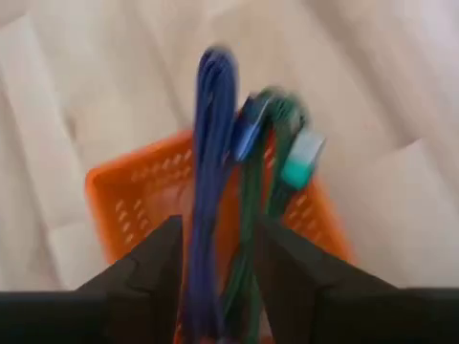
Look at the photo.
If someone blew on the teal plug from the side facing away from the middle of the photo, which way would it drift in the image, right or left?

Left

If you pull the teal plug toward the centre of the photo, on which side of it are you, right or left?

Left

